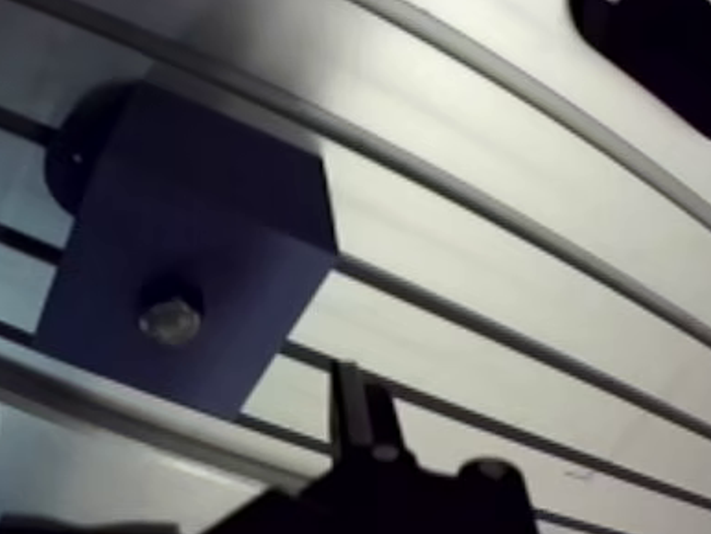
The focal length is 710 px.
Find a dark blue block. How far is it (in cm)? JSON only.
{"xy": [201, 231], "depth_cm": 20.1}
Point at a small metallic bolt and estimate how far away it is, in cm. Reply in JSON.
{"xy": [170, 323], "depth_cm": 20.9}
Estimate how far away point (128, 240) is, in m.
0.201
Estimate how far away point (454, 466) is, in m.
0.364
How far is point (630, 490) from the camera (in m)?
0.387
